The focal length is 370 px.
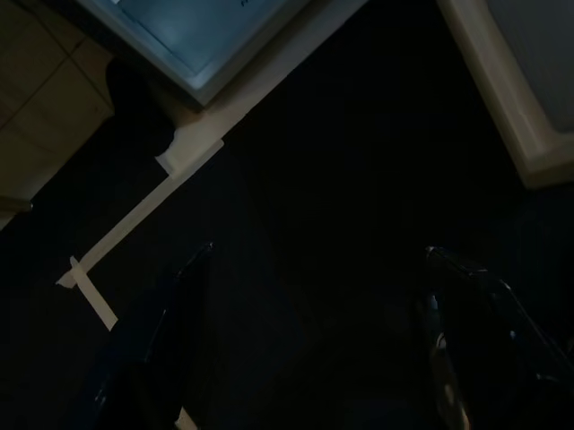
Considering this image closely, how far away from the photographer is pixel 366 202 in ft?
1.395

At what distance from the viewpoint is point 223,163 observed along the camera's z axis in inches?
18.01

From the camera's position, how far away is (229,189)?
1.495ft

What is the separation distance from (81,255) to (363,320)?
15.04 inches

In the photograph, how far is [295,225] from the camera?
440 mm

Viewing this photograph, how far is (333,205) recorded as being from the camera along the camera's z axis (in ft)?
1.417

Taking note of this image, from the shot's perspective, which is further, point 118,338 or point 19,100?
point 19,100

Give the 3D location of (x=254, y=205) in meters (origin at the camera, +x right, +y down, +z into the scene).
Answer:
(-0.045, -0.012, 0.449)

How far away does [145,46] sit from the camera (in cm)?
31.6

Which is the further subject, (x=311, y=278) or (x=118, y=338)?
(x=311, y=278)

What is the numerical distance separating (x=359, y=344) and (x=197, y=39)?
381 mm

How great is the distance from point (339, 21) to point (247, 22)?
0.114 m

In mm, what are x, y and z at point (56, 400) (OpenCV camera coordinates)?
(-319, 253, 494)

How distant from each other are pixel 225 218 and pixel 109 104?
0.229m

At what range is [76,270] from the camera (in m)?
0.493

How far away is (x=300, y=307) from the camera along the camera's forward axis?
0.437 meters

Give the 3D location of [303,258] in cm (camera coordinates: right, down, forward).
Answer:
(1.5, 5.2, 43.7)

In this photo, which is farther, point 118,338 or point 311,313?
point 311,313

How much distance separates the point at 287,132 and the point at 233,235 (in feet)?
0.469

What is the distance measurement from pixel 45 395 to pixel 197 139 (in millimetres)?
409

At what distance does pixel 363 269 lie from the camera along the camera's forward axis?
0.425 meters
